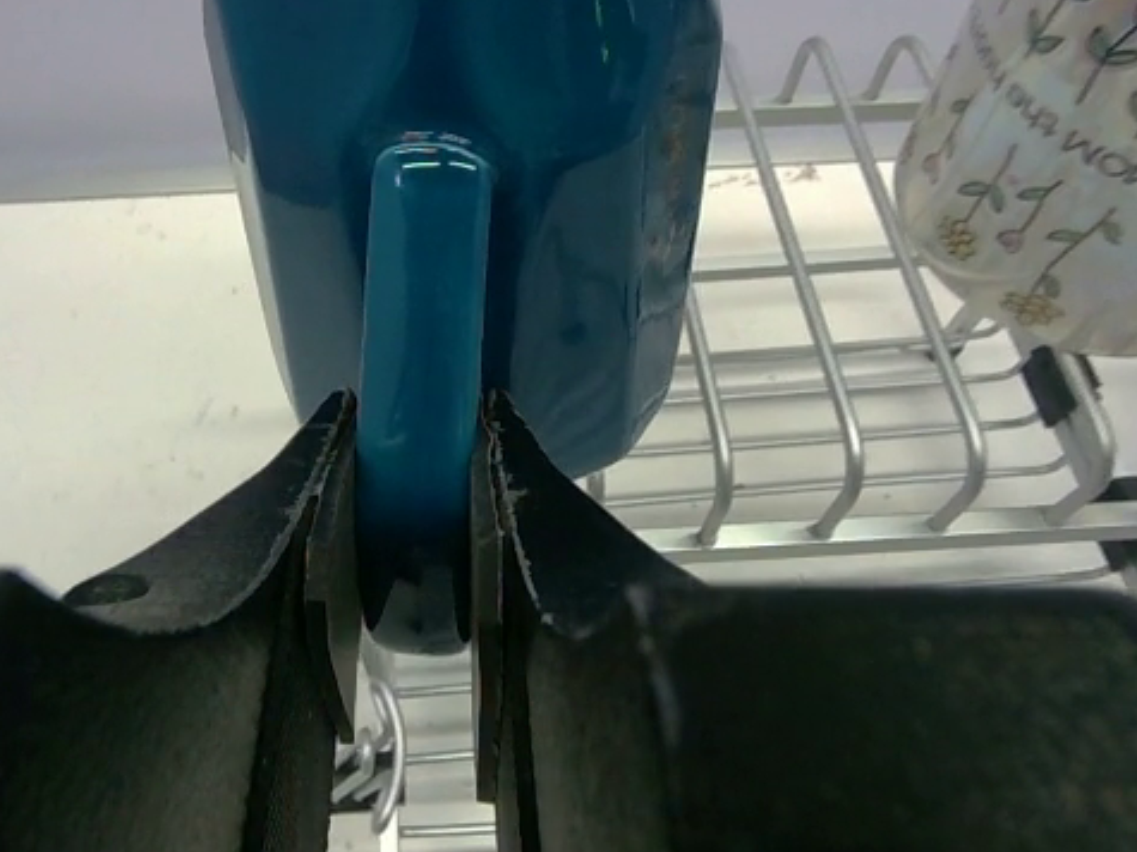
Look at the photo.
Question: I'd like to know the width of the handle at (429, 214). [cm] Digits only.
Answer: 1.4

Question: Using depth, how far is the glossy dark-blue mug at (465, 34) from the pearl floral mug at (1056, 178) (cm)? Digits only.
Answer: 14.2

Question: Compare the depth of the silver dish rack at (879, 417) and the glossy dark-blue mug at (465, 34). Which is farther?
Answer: silver dish rack

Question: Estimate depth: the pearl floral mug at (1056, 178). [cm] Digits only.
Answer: 18.8

